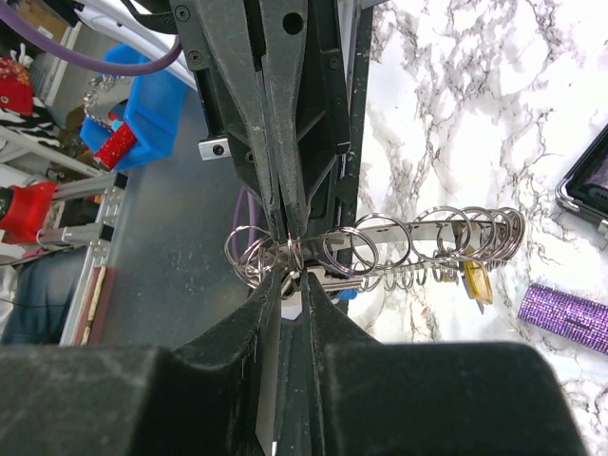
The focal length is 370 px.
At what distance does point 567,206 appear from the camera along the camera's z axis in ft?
1.105

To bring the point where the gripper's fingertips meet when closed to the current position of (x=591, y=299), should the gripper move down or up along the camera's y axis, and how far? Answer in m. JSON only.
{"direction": "down", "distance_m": 0.043}

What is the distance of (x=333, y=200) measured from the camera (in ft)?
1.676

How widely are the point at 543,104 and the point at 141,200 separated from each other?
0.689m

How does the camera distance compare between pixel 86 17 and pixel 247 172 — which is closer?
pixel 247 172

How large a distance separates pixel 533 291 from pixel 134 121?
64.8 centimetres

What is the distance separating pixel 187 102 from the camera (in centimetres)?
76.4

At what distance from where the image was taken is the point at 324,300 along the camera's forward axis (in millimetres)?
110

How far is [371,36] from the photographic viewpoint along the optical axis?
565mm

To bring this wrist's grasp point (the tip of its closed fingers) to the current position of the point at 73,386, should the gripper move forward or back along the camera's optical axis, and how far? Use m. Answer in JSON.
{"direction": "back", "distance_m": 0.117}

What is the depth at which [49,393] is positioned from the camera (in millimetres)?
31

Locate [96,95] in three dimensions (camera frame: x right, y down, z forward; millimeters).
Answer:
(-423, -271, 743)

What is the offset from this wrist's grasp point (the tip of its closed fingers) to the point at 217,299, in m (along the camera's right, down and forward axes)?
(-0.128, 0.085, 0.409)

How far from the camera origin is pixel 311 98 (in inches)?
6.79

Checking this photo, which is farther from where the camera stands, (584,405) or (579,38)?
(579,38)

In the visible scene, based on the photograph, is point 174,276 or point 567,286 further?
point 174,276

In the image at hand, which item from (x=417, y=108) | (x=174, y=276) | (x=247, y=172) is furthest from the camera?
(x=174, y=276)

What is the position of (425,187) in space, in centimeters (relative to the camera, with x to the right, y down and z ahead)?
(14.2, -5.1, 44.5)

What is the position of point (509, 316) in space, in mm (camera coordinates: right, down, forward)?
(197, 84, 358)

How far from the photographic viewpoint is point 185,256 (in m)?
0.625

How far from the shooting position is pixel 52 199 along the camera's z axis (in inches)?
36.59

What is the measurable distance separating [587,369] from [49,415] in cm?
40.2

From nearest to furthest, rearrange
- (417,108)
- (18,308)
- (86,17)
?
(86,17) < (417,108) < (18,308)

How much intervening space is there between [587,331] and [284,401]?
0.324 m

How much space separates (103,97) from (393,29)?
564mm

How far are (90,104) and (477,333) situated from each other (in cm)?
79.7

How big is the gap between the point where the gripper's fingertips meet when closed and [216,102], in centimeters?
9.9
